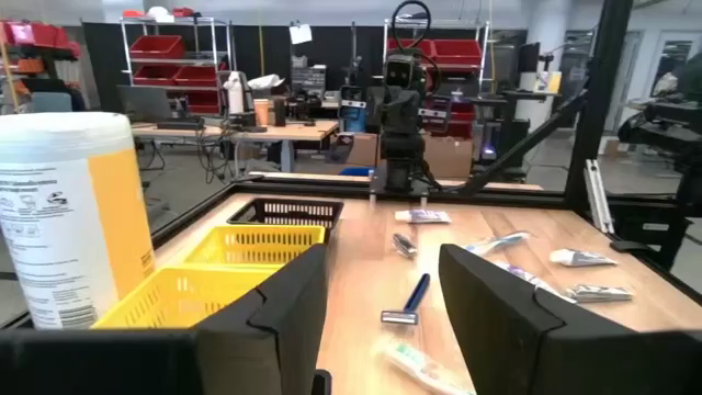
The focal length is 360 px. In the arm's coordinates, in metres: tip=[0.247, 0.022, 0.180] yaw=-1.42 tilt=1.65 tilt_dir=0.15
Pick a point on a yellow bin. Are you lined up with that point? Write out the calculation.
Yellow bin: pixel (239, 246)
Spot straight below the gripper: below the image
Offset right in the image ≈ -0.161 m
Offset up in the image ≈ 0.352 m
Image right, in the arm's axes = (cos(yaw), sin(yaw)) = (cos(-1.42), sin(-1.42)) = (0.150, -0.989)
Image up, in the arm's axes = (-sin(yaw), cos(yaw)) = (0.989, 0.150)
Move = offset right × image right + offset up × image up = -0.161 × (0.150, -0.989) + 0.352 × (0.989, 0.150) = (0.324, 0.212) m
Goal = tip + move = (0.247, 0.022) + (0.324, 0.212) = (0.571, 0.234) m
Distance to move = √(0.324² + 0.212²) = 0.387 m
Lined up (within 0.02 m)? 0.387 ≥ 0.02, so no
